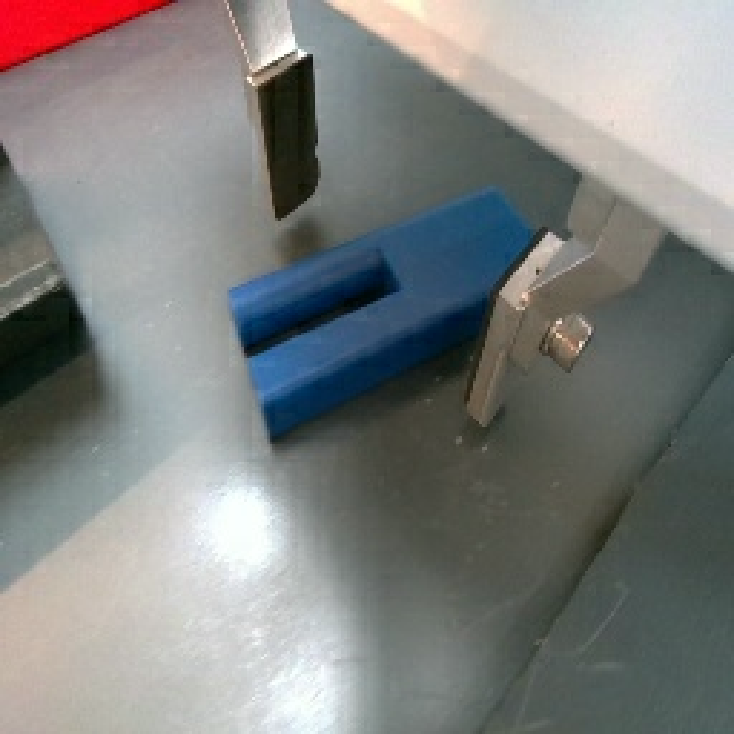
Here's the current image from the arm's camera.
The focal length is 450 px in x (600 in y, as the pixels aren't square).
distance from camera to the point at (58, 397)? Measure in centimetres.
14

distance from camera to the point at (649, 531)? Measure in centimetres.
11

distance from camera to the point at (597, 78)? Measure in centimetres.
6

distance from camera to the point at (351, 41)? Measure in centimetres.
24

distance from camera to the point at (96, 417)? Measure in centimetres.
13

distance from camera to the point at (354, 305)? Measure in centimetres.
15

